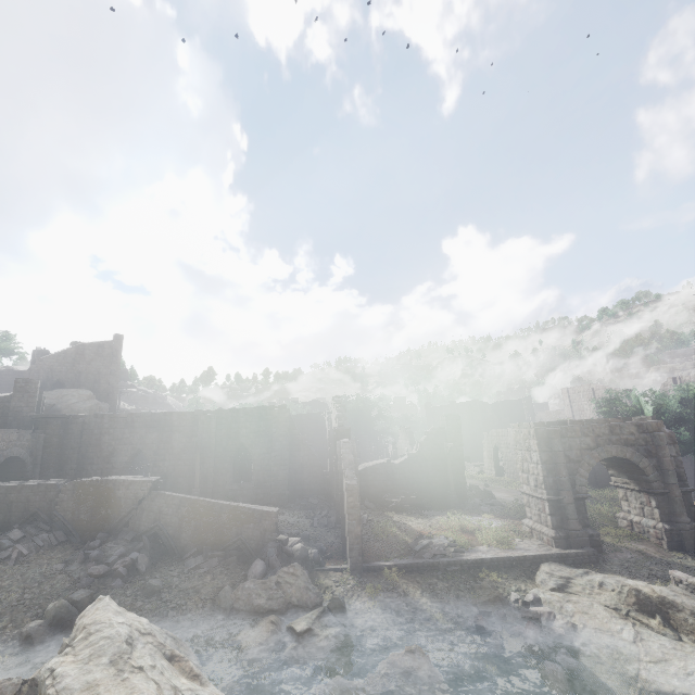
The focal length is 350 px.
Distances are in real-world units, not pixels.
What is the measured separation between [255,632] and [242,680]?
57.8 inches

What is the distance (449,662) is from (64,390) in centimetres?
5713

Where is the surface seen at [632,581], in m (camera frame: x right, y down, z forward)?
(10.66, 8.75, 12.99)

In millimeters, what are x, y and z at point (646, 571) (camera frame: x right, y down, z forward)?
(13028, 9765, 15133)

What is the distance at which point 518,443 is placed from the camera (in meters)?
20.3

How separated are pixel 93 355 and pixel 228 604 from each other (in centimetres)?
5571

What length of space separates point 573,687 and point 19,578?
2008 centimetres

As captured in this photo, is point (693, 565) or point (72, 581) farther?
point (693, 565)

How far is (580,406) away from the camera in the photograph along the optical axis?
55562mm

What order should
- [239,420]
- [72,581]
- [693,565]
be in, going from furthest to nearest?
[239,420] → [693,565] → [72,581]

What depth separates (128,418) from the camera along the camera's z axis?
1046 inches

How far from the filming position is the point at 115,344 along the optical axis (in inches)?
2249

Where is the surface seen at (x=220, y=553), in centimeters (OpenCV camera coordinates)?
(-587, 955, 1612)

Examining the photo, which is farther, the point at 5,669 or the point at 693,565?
the point at 693,565

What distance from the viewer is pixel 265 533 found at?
16.7 meters

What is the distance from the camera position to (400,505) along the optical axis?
24359 mm

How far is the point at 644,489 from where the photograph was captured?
18312 millimetres

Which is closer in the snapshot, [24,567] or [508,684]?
[508,684]

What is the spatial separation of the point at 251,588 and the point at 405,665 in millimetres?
6283

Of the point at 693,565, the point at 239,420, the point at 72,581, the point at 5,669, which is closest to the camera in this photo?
the point at 5,669

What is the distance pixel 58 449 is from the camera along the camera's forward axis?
81.9ft

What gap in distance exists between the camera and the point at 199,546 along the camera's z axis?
16.5m

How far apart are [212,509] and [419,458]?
16874 mm
